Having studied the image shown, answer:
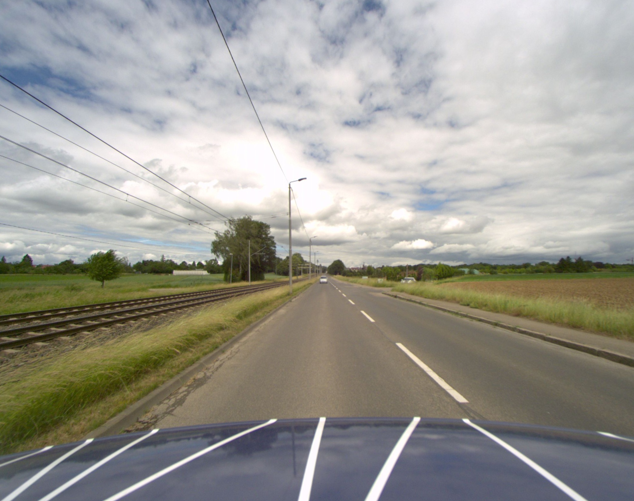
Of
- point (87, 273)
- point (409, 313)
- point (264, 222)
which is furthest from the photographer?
point (264, 222)

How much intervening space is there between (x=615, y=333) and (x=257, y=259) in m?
77.2

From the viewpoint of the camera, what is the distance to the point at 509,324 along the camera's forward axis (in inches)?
344

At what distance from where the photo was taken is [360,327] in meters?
8.61

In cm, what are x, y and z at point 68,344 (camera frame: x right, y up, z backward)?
(-647, -245, -721)

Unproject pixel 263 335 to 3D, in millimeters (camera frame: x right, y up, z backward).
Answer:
(-1536, -2442, -7847)

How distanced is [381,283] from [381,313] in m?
28.7

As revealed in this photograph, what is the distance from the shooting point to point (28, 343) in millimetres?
7553

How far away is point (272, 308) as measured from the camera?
12.9 meters

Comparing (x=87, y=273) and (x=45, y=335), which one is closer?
(x=45, y=335)

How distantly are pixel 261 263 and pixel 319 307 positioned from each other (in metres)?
66.6

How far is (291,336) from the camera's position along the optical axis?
25.1 feet

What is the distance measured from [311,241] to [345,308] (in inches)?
1580

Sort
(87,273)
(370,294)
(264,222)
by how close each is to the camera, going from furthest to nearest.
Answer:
(264,222) → (87,273) → (370,294)

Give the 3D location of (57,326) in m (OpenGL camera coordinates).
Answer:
(-8.33, -2.44, -8.95)

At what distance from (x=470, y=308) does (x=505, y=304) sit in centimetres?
152

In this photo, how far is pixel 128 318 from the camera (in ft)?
38.3

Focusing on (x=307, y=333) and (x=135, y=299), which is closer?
(x=307, y=333)

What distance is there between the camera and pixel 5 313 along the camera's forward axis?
13.0 meters

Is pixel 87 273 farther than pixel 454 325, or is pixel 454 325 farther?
pixel 87 273

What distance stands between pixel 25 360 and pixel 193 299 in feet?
46.0

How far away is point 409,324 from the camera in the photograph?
926cm

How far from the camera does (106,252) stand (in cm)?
3140
